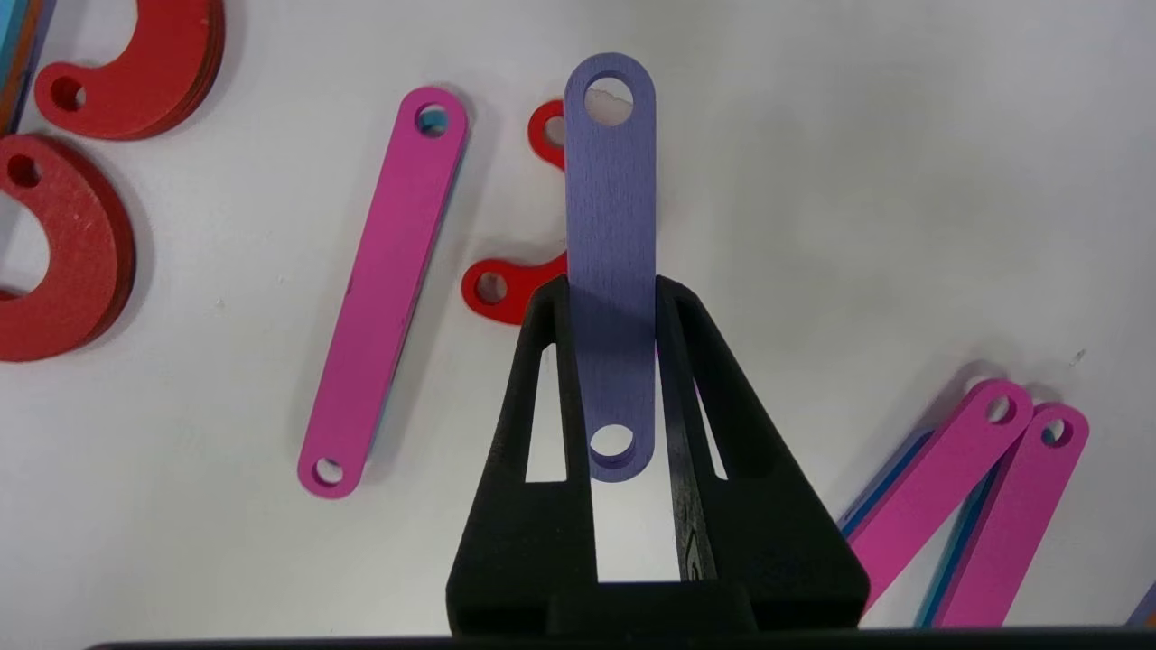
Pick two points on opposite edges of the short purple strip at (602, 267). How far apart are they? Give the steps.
Actual span ≈ 1.9 cm
Endpoints: (567, 267), (655, 267)
Span in the image = 655 - 567 = 88 px
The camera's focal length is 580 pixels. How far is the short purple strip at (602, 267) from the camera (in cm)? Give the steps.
Depth = focal length × actual span / span in the image = 580 × 1.9 / 88 = 12.5 cm
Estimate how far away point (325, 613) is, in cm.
20.3
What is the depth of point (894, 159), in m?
0.176
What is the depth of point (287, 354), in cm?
18.8
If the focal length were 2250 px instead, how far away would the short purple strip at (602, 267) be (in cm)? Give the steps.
Depth = focal length × actual span / span in the image = 2250 × 1.9 / 88 = 48.6 cm
